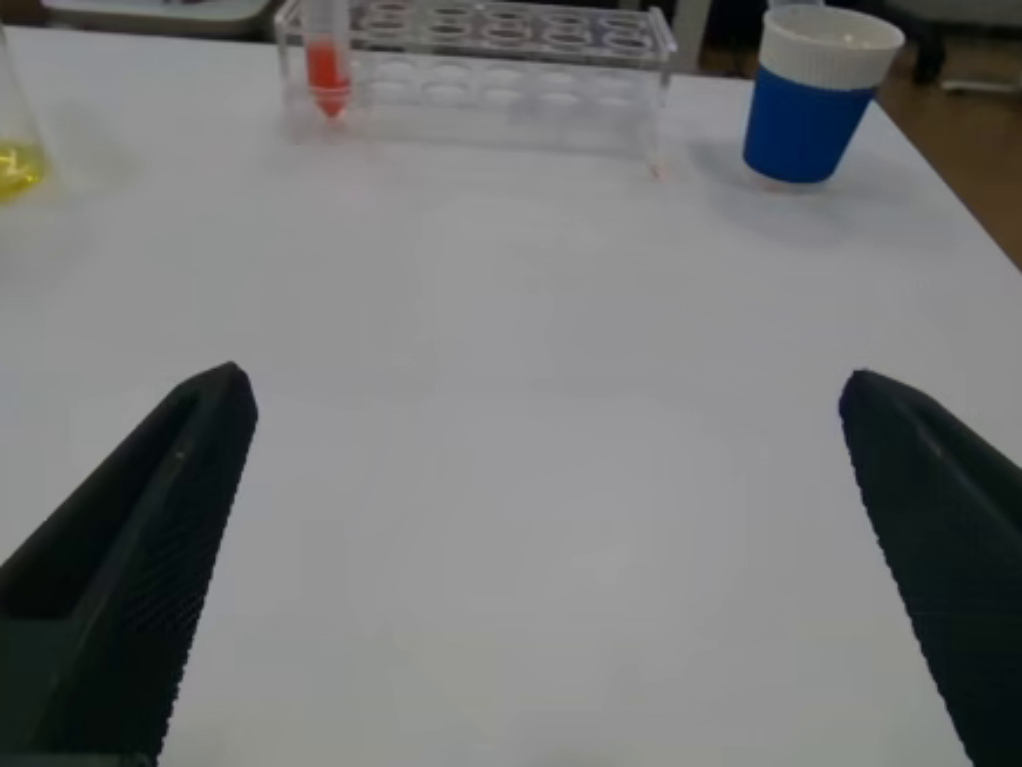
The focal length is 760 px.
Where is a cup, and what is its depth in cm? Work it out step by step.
Position in the image: (828, 52)
Edge pixels: (756, 85), (867, 103)
Apparent span = sqrt((867 - 756)^2 + (103 - 85)^2) = 112 px
Real span: about 6.4 cm
Distance = focal length * real span / apparent span = 760 * 6.4 / 112 = 43.4 cm
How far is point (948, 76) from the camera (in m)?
2.82
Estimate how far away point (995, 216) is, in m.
2.04
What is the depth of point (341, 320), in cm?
36.6
